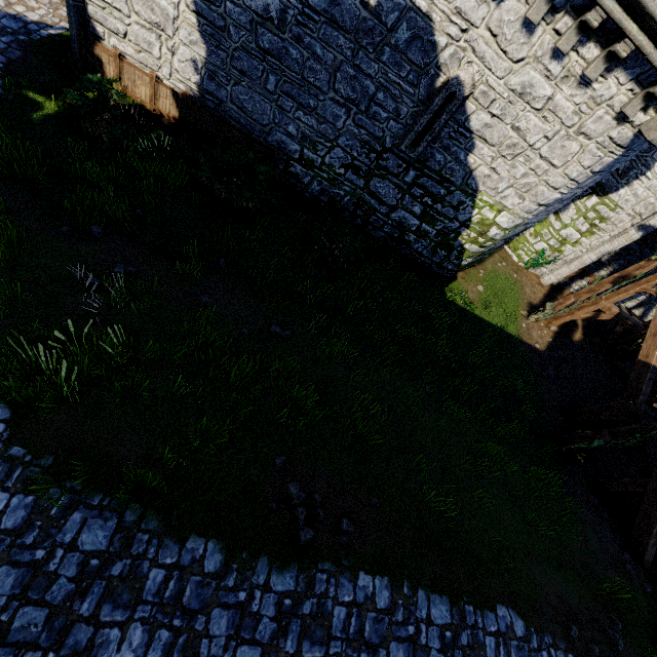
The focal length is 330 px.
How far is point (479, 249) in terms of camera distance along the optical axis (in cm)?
1293

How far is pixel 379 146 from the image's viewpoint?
33.8 ft

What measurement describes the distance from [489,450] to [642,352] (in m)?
7.81

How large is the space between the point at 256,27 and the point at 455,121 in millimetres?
5835

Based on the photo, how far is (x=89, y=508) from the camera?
4.89 m

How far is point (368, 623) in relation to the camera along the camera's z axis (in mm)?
5180

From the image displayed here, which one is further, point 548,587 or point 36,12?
point 36,12

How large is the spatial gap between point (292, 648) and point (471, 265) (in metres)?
14.6

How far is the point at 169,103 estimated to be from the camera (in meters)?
10.3

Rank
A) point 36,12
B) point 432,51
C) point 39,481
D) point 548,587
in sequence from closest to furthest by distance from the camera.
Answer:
point 39,481 < point 548,587 < point 432,51 < point 36,12

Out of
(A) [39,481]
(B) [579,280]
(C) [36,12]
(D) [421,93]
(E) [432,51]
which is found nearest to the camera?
(A) [39,481]

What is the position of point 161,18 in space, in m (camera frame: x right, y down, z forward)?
(-4.40, -8.16, 8.66)

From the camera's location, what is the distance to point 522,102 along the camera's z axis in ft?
28.3

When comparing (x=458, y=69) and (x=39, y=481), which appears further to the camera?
(x=458, y=69)

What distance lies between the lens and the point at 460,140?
31.8ft

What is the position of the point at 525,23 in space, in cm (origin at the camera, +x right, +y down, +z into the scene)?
(444, -690, 742)

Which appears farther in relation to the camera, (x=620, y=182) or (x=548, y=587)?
(x=620, y=182)

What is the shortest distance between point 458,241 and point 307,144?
6594 mm

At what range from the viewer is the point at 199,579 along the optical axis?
482 cm

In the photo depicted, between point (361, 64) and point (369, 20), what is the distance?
88 cm

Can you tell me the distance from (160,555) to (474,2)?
12298mm

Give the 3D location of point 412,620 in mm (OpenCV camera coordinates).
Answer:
(1373, 4793, 5391)

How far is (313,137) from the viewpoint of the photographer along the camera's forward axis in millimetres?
10461
